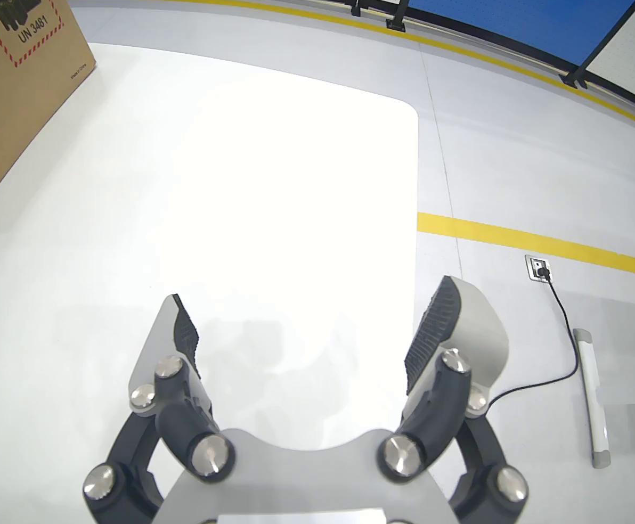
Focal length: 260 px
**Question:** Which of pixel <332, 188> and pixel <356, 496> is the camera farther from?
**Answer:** pixel <332, 188>

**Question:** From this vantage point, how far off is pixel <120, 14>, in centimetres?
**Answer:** 148.0

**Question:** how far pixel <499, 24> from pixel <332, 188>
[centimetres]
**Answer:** 240.2

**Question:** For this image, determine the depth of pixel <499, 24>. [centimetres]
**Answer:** 165.3

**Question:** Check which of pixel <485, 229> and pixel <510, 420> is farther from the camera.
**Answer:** pixel <485, 229>

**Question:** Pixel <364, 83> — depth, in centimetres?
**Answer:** 143.4

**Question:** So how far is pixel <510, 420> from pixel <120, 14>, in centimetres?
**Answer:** 283.3

